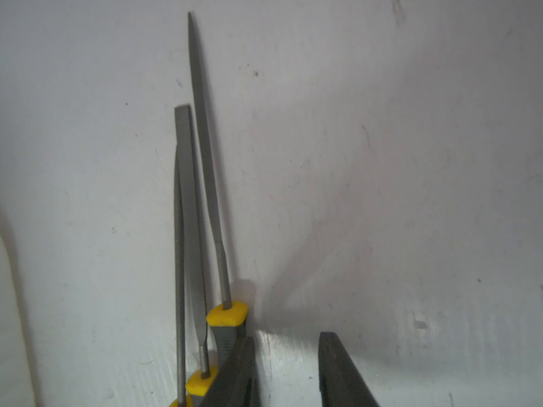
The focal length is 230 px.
- depth of the spot at <415, 329> (centimeters): 9
- point-to-point distance the spot at <414, 347>–the spot at <423, 135> (centimeters): 8
- the spot at <423, 135> camera distance (centimeters): 9
- the spot at <86, 52>-the spot at <448, 249> closer to camera: spot at <448, 249>
- 3D distance between the spot at <404, 381> and the spot at <448, 249> (centimeters): 5
- the spot at <414, 347> camera range (centimeters): 9
- the spot at <376, 173> depth value (centimeters): 9
- depth to the spot at <404, 381> (centimeters): 9
